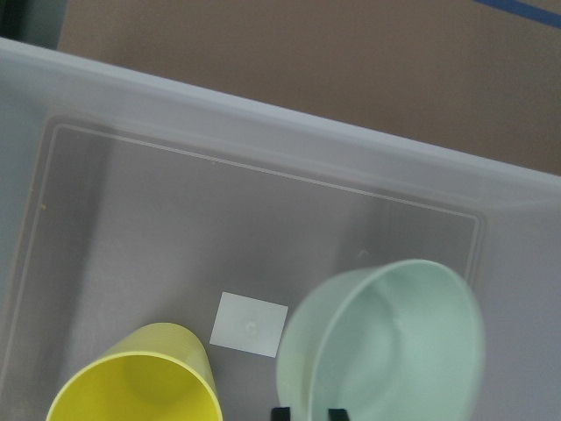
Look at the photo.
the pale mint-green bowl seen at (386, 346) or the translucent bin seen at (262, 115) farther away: The pale mint-green bowl
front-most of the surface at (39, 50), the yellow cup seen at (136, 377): The surface at (39, 50)
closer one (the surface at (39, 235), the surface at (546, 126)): The surface at (39, 235)
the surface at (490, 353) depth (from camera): 27.0 centimetres
